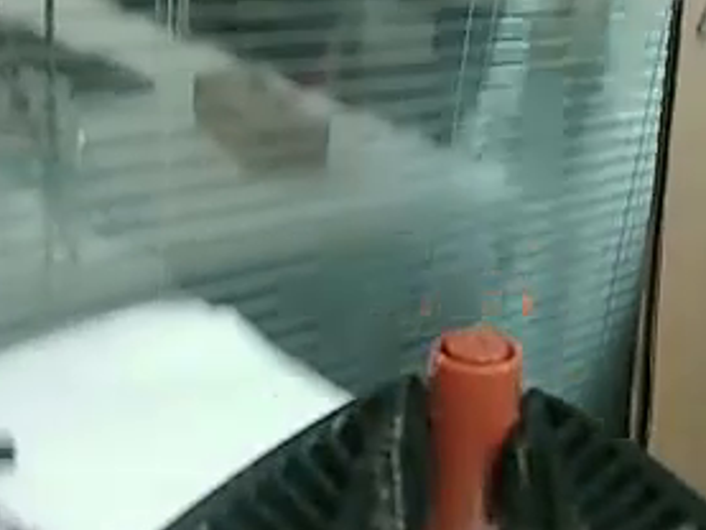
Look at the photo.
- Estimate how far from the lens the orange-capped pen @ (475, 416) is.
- 13.1 cm from the camera.
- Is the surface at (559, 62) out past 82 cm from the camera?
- Yes.
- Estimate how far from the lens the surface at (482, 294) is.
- Around 125.3 cm.
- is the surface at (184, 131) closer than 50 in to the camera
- Yes.
